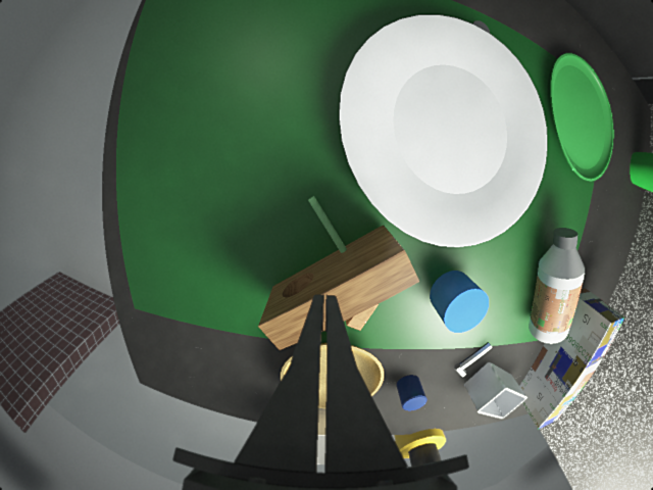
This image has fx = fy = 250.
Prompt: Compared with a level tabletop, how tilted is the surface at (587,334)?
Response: 90°

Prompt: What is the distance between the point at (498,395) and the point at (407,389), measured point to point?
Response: 7.9 inches

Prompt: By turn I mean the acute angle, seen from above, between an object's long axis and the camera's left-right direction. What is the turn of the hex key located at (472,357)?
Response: 42°

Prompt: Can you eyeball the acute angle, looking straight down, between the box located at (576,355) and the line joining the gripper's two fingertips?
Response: 89°

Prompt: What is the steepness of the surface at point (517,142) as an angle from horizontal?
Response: 21°

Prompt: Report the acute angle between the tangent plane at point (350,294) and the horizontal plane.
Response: 0°

